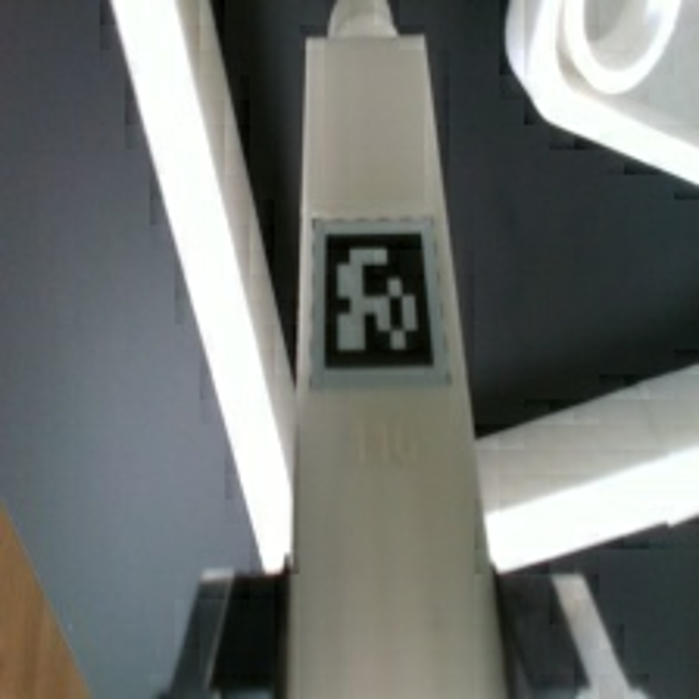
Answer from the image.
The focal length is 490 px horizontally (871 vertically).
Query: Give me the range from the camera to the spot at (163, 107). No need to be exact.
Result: 0.17 meters
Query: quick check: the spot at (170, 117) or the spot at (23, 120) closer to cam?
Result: The spot at (170, 117)
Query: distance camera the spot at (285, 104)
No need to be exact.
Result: 0.20 meters
